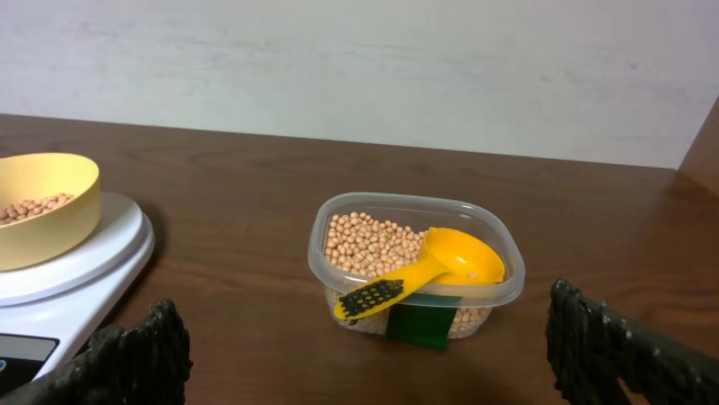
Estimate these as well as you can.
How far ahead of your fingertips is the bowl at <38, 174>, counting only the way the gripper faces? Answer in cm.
22.8 cm
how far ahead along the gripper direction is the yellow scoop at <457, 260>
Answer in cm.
17.8 cm
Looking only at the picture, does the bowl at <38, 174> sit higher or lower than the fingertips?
higher
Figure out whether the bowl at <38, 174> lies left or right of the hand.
left
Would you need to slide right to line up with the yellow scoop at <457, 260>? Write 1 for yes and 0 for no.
1
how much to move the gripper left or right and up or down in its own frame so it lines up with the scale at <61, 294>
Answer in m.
left by 0.223 m and down by 0.106 m
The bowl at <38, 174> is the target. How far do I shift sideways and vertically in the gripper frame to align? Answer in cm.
left by 28.4 cm and down by 4.1 cm
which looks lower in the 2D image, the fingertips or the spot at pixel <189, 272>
the fingertips
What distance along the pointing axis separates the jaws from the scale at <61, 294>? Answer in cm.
14.4 cm
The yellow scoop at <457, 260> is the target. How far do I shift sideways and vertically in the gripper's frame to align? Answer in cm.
right by 8.1 cm and down by 9.6 cm
